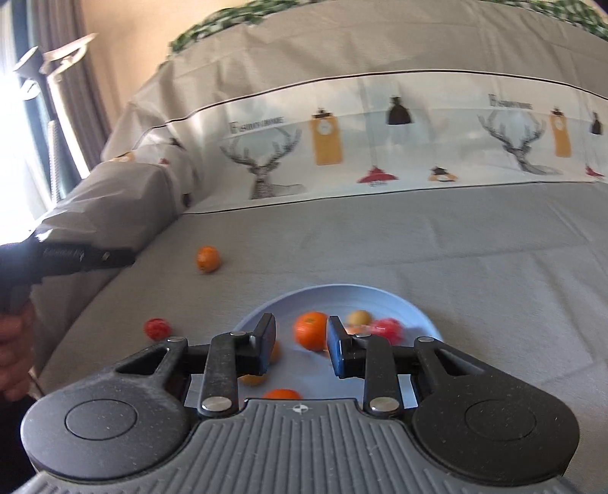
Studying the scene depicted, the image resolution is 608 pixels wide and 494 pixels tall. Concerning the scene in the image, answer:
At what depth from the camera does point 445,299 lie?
275 millimetres

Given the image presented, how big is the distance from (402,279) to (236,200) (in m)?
0.42

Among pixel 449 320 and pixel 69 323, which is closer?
pixel 449 320

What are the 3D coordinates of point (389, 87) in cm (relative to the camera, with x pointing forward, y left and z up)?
(51.0, -18.8, 35.7)

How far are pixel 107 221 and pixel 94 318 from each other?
0.535ft

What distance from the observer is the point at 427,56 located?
1.510 ft

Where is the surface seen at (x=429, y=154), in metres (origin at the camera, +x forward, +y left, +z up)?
(0.538, -0.275, 0.214)

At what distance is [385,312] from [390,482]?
240 mm

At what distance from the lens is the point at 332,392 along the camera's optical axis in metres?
0.22

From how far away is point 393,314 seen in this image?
0.26 metres

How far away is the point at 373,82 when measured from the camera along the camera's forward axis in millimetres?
513

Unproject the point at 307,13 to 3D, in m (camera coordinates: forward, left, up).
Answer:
(0.478, -0.016, 0.555)

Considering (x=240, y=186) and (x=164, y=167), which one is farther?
(x=240, y=186)

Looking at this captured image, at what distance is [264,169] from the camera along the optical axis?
2.070 ft

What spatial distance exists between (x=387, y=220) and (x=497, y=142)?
14.78 inches

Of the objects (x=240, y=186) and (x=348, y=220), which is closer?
(x=348, y=220)

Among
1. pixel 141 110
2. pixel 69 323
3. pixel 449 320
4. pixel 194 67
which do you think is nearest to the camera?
pixel 449 320

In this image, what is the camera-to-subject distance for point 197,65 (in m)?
0.56

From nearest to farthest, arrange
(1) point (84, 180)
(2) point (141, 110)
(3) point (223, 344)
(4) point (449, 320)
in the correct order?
(3) point (223, 344), (4) point (449, 320), (1) point (84, 180), (2) point (141, 110)

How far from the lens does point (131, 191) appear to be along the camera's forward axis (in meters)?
0.45

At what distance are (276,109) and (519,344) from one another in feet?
2.03

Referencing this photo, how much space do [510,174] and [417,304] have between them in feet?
1.38

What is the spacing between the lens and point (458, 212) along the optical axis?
39.8 centimetres
